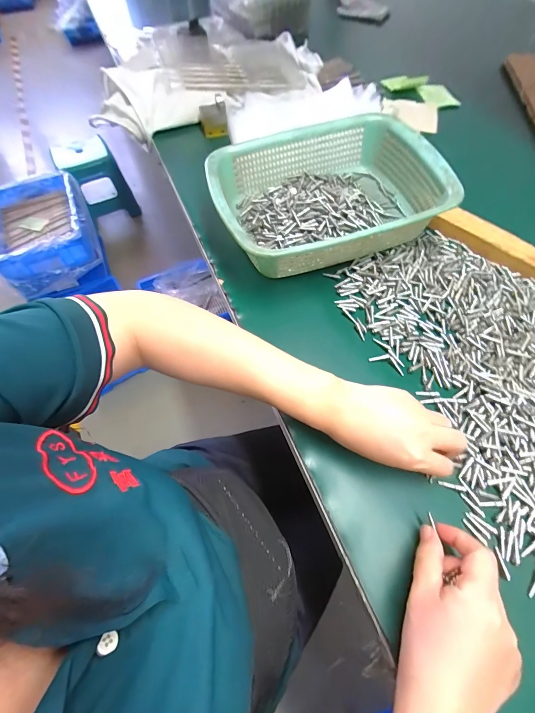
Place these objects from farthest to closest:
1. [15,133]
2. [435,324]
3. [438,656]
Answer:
[15,133] > [435,324] > [438,656]

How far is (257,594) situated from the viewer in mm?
320

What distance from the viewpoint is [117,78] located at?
573 mm

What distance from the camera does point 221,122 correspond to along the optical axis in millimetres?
578

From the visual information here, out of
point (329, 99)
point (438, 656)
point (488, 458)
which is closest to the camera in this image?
point (438, 656)

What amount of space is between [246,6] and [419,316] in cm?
88.8

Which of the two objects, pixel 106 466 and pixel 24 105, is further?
pixel 24 105

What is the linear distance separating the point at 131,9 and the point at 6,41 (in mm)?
1418

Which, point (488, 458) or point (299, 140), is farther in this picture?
point (299, 140)

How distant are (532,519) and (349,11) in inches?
45.65

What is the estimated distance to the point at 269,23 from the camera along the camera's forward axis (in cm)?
76.2

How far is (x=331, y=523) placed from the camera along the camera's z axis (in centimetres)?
30.0

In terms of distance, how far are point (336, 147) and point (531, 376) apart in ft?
1.35

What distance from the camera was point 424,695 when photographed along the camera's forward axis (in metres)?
0.21

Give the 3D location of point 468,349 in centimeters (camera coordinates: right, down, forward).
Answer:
(23.7, -0.8, 38.2)

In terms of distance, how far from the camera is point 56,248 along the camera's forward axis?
1.03m

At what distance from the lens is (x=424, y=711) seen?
20.3 cm

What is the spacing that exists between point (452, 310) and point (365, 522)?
10.97 inches

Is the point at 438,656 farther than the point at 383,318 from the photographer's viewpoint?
No

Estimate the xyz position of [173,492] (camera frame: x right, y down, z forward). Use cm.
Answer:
(-7.2, 10.4, 24.7)

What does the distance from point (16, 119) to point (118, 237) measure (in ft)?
3.23

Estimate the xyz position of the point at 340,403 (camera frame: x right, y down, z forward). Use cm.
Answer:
(6.4, 4.2, 28.5)

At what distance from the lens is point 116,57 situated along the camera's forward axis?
0.74m
